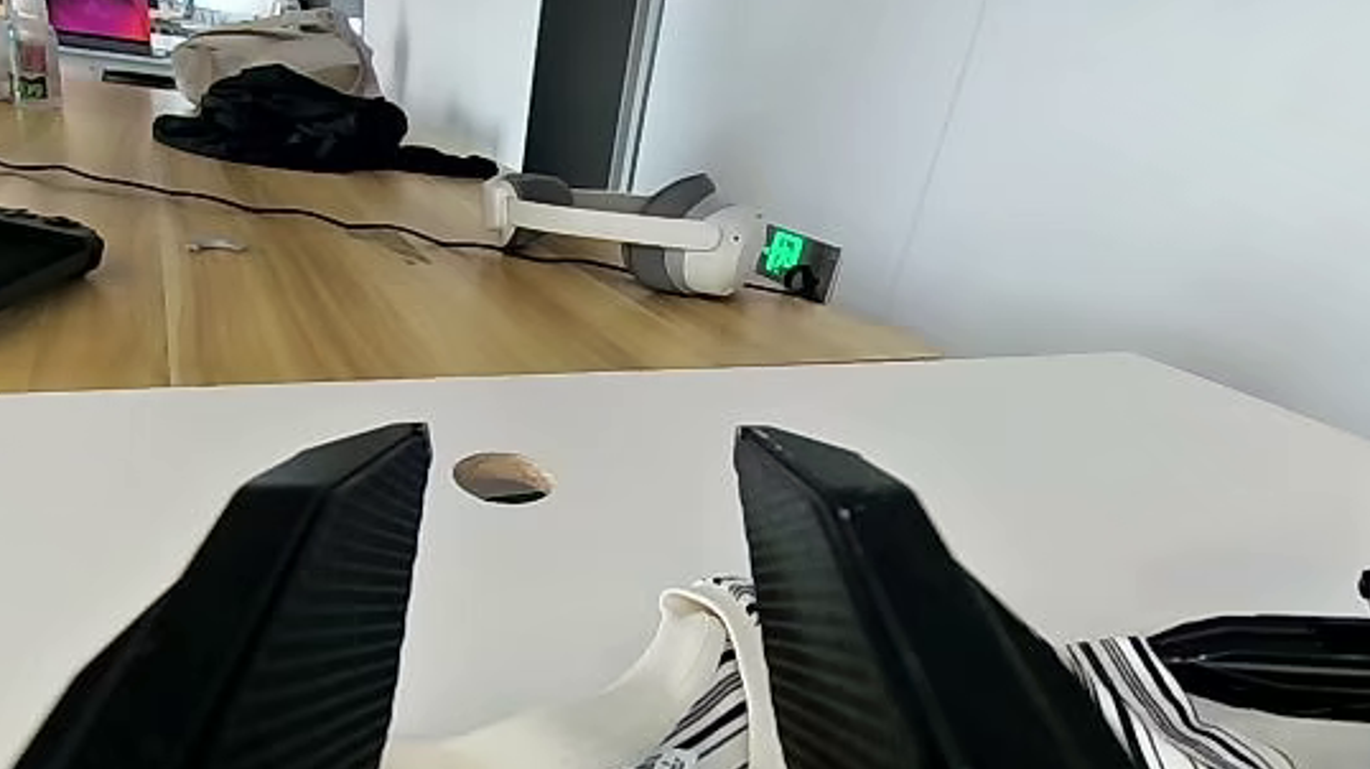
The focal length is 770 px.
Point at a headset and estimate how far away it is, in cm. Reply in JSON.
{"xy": [686, 240], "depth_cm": 76.1}
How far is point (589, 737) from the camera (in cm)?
21.2
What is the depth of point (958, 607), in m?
0.06
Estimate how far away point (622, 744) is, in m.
0.21
